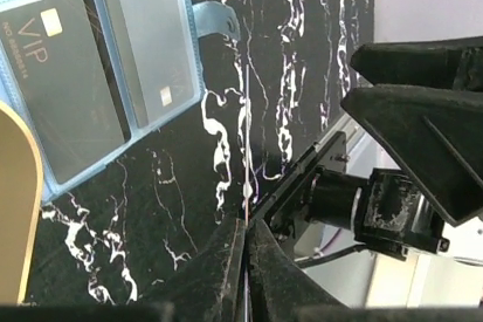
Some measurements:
How long does the dark credit card located at <53, 36> measure from end to end?
Answer: 8.5 centimetres
From the camera, how far is the dark credit card located at <53, 36>?
Answer: 21.2 centimetres
Tell me the distance from the viewpoint to the blue card holder located at <87, 46>.
Answer: 22.9 centimetres
Give me the direct distance from the dark credit card located at <53, 36> to the blue card holder located at <87, 46>.
Answer: 2.0 centimetres
